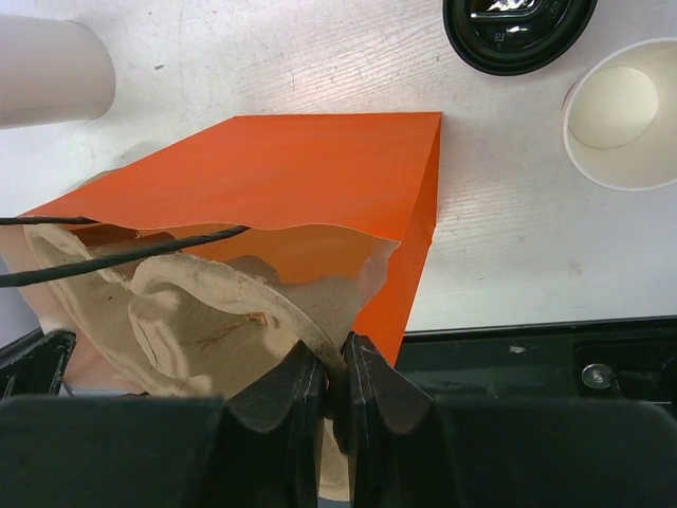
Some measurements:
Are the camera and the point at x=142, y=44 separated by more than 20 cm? Yep
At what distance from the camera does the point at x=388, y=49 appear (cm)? About 36.7 cm
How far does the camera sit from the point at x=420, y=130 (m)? About 0.333 m
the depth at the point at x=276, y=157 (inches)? About 11.1 in
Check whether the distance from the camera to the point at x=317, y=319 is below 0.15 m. Yep
